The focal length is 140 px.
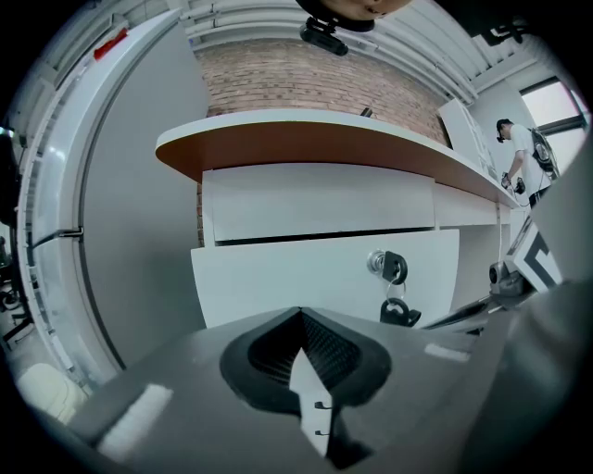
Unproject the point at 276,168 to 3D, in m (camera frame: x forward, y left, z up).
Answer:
(0.134, 0.023, 0.072)

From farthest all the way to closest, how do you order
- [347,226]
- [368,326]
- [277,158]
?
[347,226] → [277,158] → [368,326]

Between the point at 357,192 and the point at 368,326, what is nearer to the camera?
the point at 368,326

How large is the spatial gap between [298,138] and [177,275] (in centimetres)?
55.3

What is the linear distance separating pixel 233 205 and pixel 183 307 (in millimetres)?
520

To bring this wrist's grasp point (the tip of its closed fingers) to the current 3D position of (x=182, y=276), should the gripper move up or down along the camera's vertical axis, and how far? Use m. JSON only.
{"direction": "down", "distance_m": 0.087}

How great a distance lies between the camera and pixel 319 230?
0.14 metres

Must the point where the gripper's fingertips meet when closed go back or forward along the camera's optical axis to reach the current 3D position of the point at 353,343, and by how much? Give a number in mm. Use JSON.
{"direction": "back", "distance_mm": 55}

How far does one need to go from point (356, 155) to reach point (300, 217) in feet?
0.28

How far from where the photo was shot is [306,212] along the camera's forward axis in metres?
0.14

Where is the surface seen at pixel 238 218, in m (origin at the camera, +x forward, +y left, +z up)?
(0.132, 0.060, 0.020)

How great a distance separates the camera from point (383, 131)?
3.28 inches

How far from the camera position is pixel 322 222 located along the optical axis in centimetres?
14.1

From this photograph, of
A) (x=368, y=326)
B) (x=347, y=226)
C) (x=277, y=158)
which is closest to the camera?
(x=368, y=326)

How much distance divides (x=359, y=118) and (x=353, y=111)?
3.276ft

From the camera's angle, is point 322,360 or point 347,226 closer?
point 322,360

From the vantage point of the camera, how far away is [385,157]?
122 mm

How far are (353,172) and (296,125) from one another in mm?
88

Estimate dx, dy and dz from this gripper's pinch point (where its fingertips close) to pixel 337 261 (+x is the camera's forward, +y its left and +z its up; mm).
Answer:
(21, -29, 30)

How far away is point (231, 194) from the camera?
130 millimetres

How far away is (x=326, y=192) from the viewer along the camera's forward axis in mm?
140

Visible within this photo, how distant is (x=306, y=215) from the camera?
139 mm

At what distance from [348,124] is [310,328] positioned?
0.15m

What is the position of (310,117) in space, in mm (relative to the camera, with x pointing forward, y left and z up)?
(77, -8, 82)

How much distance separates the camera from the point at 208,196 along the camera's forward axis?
0.13m

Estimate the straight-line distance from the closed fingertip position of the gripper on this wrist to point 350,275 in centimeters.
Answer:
5.1

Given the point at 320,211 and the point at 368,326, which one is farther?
the point at 320,211
